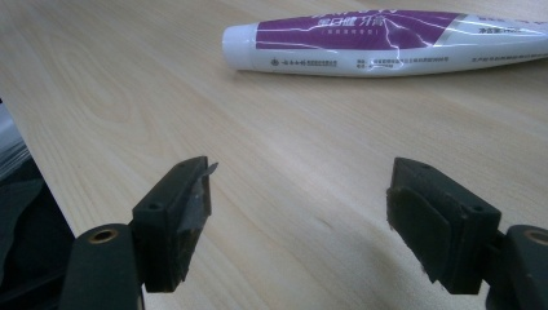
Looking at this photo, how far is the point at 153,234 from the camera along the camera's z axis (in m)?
0.066

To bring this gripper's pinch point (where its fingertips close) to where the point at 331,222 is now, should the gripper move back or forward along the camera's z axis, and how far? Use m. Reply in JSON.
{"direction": "forward", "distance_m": 0.021}

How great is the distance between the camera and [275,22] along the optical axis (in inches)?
6.65

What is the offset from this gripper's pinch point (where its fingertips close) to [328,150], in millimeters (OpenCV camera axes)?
(21, -9, 41)

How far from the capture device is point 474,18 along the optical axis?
0.464 feet

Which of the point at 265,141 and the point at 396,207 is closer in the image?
the point at 396,207

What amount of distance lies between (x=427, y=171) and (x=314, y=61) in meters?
0.105

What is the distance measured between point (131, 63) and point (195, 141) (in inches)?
4.24

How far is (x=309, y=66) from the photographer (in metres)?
0.168

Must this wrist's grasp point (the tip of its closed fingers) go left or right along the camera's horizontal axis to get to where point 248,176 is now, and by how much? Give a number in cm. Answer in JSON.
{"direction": "left", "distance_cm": 2.2}

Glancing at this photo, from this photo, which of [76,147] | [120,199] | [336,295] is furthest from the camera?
[76,147]

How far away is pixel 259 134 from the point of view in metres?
0.167

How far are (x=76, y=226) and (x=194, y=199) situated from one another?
11.9 cm

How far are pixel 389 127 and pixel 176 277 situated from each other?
12.9cm

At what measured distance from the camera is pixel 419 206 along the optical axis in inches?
3.06

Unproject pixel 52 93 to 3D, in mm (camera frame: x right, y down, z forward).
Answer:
(-180, -50, 227)

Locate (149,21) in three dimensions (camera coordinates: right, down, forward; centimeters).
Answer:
(-11.3, -12.1, 25.4)

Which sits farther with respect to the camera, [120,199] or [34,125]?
[34,125]

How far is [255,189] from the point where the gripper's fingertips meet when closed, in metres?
0.044

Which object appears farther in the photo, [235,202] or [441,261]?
[235,202]

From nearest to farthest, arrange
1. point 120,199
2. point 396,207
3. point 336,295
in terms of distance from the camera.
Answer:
point 396,207
point 336,295
point 120,199

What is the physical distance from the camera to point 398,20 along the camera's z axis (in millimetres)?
152

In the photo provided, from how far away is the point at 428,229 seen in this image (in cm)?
7.5

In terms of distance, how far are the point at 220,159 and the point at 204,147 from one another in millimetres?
14

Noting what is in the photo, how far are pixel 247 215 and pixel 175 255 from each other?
74mm

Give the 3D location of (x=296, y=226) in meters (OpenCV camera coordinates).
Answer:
(0.011, 0.035, 0.136)

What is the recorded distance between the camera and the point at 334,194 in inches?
5.52
